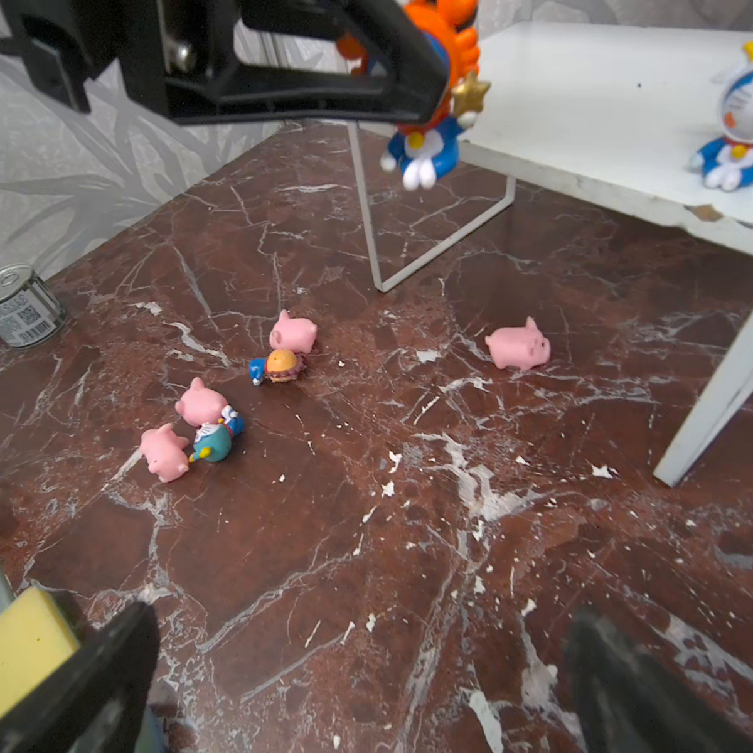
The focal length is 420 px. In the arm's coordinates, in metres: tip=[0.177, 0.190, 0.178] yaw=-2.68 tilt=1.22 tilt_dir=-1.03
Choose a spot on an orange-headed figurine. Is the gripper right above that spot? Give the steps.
Orange-headed figurine: at (423, 147)
Going straight down, the gripper lands at: (420, 720)
Offset right in the image ~ 0.033 m
Offset up in the image ~ 0.114 m
Image right, in the arm's axes = (cos(yaw), sin(yaw)) = (cos(-2.68), sin(-2.68)) = (-0.895, -0.445)
Image up, in the arm's axes = (-sin(yaw), cos(yaw)) = (0.445, -0.895)
Move = offset right * image right + offset up * image up = 0.033 * (-0.895, -0.445) + 0.114 * (0.445, -0.895) = (0.021, -0.117) m
Target = tip + move = (0.177, 0.190) + (0.021, -0.117) = (0.198, 0.073) m
Distance to move = sqrt(0.021**2 + (-0.117)**2) = 0.119 m
Lined up (within 0.02 m)? 0.119 >= 0.02, so no
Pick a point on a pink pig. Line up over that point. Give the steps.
Pink pig: at (519, 346)
Going straight down, the gripper lands at: (420, 720)
Offset right in the image ~ 0.105 m
Offset up in the image ~ 0.215 m
Image right, in the arm's axes = (cos(yaw), sin(yaw)) = (cos(-2.68), sin(-2.68)) = (-0.895, -0.445)
Image up, in the arm's axes = (-sin(yaw), cos(yaw)) = (0.445, -0.895)
Move = offset right * image right + offset up * image up = 0.105 * (-0.895, -0.445) + 0.215 * (0.445, -0.895) = (0.002, -0.239) m
Target = tip + move = (0.177, 0.190) + (0.002, -0.239) = (0.179, -0.049) m
Distance to move = sqrt(0.002**2 + (-0.239)**2) = 0.239 m
Lined up already (within 0.02 m)? 0.239 >= 0.02, so no
